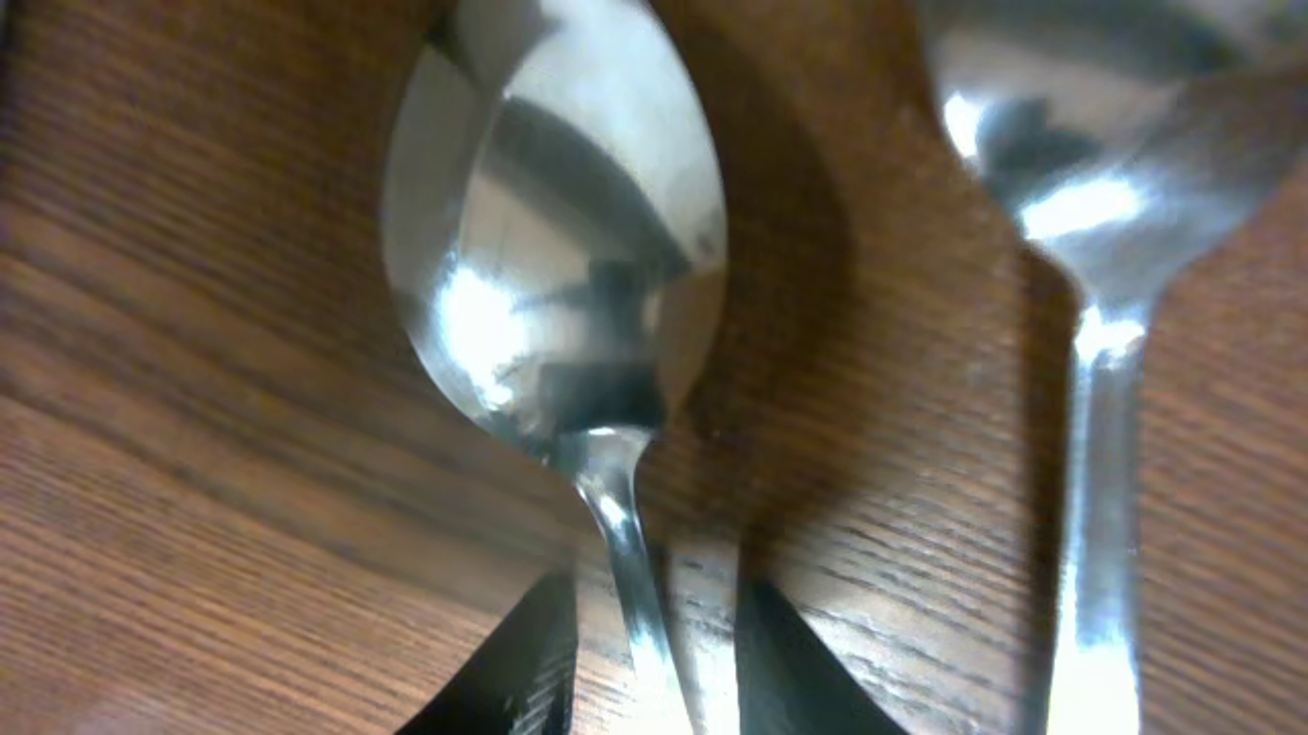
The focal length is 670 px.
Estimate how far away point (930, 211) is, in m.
0.087
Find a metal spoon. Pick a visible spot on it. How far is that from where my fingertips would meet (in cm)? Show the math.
Where the fingertips would meet: at (646, 608), depth ≈ 9.5 cm
Metal spoon: at (556, 211), depth ≈ 8.4 cm
Ahead = object depth - fingertip depth = 8.4 - 9.5 = -1.1 cm
Right of the fingertips ≈ -1.1 cm
Down from the fingertips ≈ -5.4 cm
Distance = sqrt(ahead^2 + right^2 + down^2) = sqrt((-1.1)^2 + (-1.1)^2 + (-5.4)^2) = 5.6 cm
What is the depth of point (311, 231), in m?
0.092
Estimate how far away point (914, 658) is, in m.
0.098
